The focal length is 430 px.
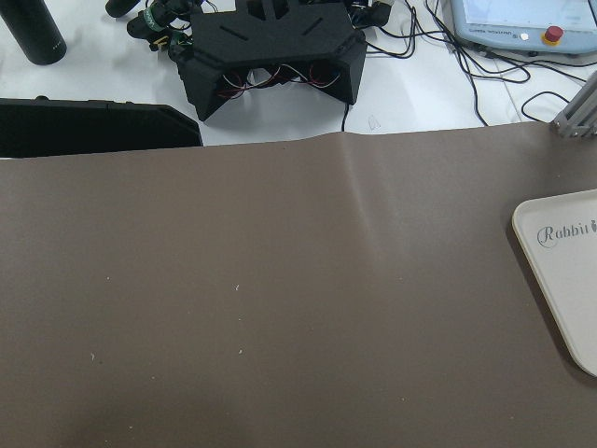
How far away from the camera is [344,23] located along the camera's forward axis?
2.176 ft

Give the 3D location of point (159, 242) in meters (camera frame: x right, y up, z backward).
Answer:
(-0.166, -0.019, -0.514)

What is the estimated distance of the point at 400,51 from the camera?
2.706 feet

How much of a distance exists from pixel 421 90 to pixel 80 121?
1.841ft

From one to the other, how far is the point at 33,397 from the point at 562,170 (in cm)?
68.9

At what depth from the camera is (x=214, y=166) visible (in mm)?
564

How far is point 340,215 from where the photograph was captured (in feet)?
1.775

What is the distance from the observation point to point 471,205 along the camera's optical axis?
1.826ft

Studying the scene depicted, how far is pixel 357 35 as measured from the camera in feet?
2.182

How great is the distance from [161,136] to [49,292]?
23.9cm

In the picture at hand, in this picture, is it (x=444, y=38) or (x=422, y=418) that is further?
(x=444, y=38)

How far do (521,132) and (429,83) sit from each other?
0.765 feet

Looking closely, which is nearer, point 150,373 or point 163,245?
point 150,373

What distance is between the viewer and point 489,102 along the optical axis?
0.779 metres

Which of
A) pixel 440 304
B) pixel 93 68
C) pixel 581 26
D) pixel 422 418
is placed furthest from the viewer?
pixel 581 26

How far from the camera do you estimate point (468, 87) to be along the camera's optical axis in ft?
2.600

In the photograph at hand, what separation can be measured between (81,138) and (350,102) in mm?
424

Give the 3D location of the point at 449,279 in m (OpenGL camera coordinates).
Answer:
(0.176, -0.062, -0.510)

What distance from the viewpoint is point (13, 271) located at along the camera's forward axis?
1.610 ft

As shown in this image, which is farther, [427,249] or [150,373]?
[427,249]

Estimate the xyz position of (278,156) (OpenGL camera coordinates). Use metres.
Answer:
(-0.027, 0.093, -0.576)

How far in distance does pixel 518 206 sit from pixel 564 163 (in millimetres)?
118

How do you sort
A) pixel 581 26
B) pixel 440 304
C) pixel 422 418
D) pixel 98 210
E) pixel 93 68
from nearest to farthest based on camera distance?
pixel 422 418, pixel 440 304, pixel 98 210, pixel 93 68, pixel 581 26
